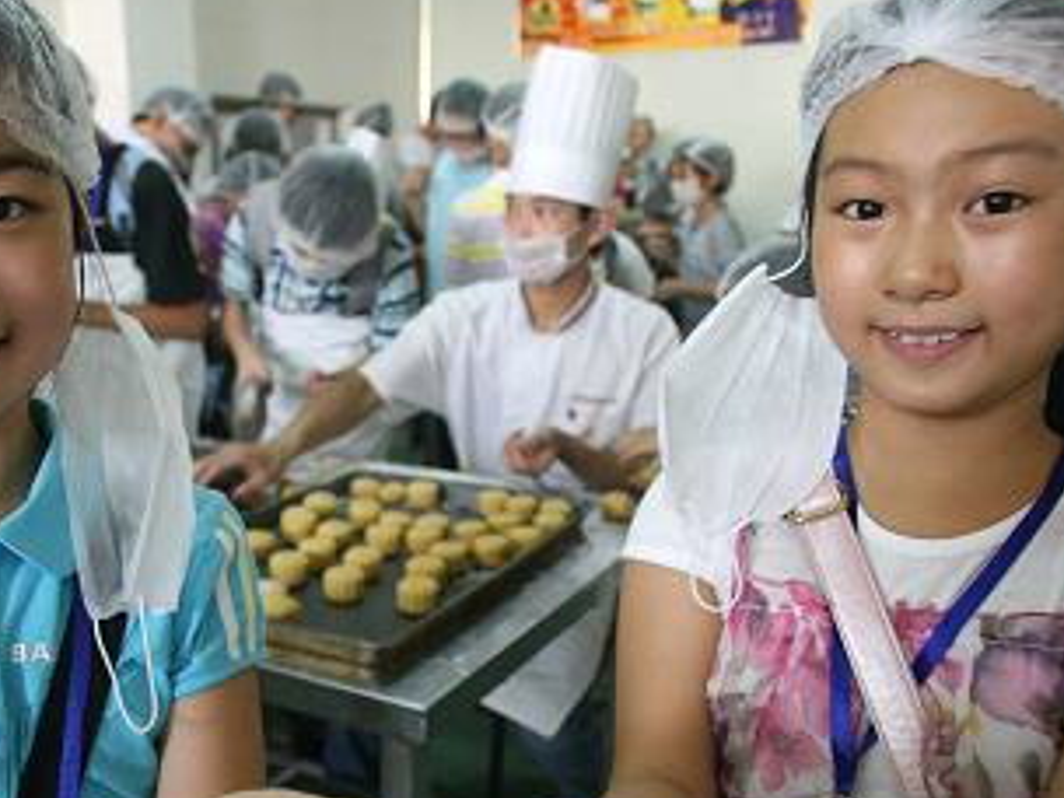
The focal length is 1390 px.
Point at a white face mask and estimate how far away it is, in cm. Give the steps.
Location: (747, 418)
Edges: (726, 607), (782, 292)
Span in the image = √((782 - 726)² + (607 - 292)²) = 320 px
Actual span ≈ 15.1 cm
Depth = focal length · actual span / span in the image = 1390 · 15.1 / 320 = 65.6 cm
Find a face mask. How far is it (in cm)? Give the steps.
Location: (124, 481)
Edges: (113, 306), (145, 729)
Span in the image = √((145 - 113)² + (729 - 306)²) = 424 px
Actual span ≈ 19.6 cm
Depth = focal length · actual span / span in the image = 1390 · 19.6 / 424 = 64.3 cm
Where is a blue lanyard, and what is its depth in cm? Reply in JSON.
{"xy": [932, 645], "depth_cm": 59.5}
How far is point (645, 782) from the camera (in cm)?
62.0
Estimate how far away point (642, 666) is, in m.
0.649
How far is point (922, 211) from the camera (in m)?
0.544
